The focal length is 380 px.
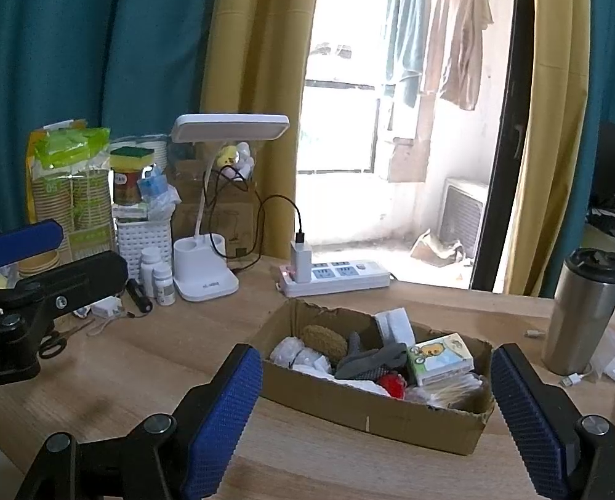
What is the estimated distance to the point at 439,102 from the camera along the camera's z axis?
177.3 centimetres

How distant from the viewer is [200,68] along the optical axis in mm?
751

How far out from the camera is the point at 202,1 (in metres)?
0.683

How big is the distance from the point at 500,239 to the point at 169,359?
4.241 ft

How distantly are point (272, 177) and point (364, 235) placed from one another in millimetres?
1983

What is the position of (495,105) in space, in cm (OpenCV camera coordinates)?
(86.5, -69.1, 153.9)

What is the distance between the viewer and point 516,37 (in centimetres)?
101.8

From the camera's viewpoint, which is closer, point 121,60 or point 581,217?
point 121,60

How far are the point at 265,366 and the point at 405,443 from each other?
162 mm

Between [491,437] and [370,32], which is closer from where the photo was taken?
[491,437]

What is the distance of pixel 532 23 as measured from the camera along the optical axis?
97.1cm

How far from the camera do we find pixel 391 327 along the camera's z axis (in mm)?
419

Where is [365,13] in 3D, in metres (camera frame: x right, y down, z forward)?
(0.246, -1.196, 1.645)

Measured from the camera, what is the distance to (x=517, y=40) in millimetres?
1021

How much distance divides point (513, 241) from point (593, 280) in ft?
2.374

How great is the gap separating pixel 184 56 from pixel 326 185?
6.021ft

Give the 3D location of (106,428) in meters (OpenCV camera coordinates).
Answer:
(-0.229, 0.191, 0.342)

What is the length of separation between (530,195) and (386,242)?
1.774 meters

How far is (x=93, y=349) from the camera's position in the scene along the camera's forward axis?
0.459m

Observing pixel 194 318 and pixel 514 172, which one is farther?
pixel 514 172

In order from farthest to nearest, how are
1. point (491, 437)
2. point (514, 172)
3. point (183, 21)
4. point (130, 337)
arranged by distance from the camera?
point (514, 172) → point (183, 21) → point (130, 337) → point (491, 437)

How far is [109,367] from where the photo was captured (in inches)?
17.01

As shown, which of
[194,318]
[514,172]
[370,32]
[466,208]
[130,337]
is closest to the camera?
[130,337]
